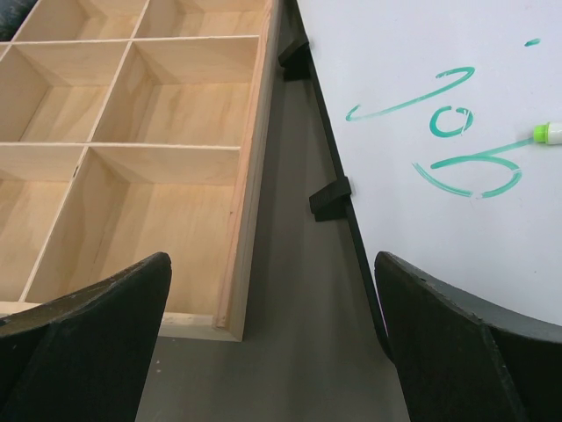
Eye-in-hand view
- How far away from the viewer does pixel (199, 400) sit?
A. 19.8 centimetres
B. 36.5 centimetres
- A. 19.8 centimetres
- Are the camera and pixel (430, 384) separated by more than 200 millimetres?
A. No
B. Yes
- A. No
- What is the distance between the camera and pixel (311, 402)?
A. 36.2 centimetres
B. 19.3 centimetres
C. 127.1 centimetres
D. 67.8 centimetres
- B. 19.3 centimetres
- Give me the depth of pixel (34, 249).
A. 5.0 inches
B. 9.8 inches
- B. 9.8 inches
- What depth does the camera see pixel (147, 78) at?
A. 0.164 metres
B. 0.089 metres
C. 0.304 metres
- C. 0.304 metres
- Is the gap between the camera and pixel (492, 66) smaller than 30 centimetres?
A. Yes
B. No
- A. Yes
